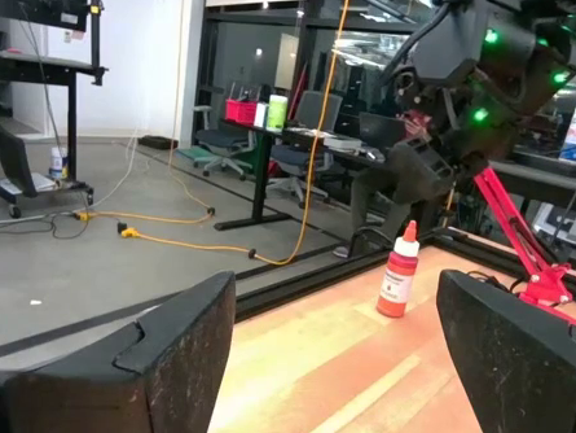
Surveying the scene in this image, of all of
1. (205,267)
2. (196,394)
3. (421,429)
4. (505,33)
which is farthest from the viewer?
(205,267)

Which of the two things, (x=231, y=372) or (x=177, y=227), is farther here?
(x=177, y=227)

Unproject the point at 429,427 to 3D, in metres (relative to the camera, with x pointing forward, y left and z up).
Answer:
(0.342, -0.118, -0.175)

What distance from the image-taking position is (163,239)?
101.36 inches

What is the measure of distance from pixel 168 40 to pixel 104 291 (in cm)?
328.0

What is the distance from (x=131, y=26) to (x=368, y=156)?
3.163 m

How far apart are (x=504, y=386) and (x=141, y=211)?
119.60 inches

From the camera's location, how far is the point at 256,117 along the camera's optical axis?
2551 millimetres

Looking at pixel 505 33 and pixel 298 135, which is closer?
pixel 505 33

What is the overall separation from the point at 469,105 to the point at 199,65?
469.2cm

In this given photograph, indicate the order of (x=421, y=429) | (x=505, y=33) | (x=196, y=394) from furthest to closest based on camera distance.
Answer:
(x=421, y=429) > (x=505, y=33) > (x=196, y=394)

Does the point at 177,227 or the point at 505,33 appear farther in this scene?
the point at 177,227

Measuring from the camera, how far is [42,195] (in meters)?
2.571

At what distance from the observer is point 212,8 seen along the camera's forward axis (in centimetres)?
455.4

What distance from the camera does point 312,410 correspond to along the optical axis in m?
0.341

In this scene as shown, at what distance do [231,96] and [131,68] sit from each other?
2032mm

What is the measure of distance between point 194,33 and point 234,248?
9.490ft

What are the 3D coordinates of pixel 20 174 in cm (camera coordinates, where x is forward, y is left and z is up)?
(254.3, 160.2, 25.2)

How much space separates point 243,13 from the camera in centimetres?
440.4

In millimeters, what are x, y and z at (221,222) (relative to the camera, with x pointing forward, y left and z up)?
(3020, 469, -42)

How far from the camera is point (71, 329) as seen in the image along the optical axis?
5.289ft

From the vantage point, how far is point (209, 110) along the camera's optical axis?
14.208 ft

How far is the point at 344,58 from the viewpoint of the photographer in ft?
12.077
